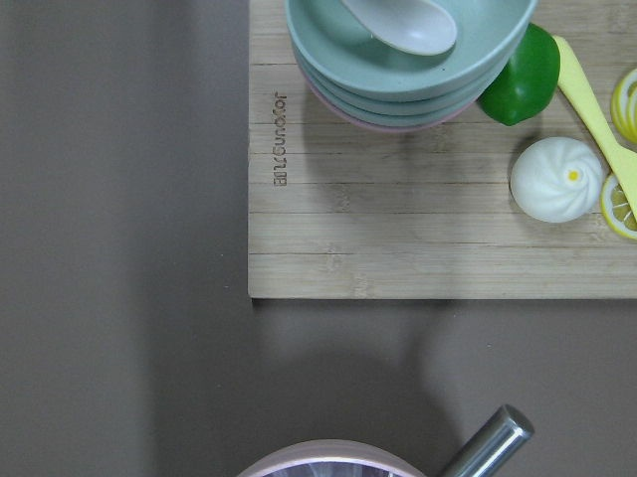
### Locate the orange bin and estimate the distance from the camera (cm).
I can't see the orange bin here.

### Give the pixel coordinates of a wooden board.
<398, 229>

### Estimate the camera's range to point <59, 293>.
36.0 cm

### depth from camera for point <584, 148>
31.4 cm

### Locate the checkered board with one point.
I can't spot any checkered board.

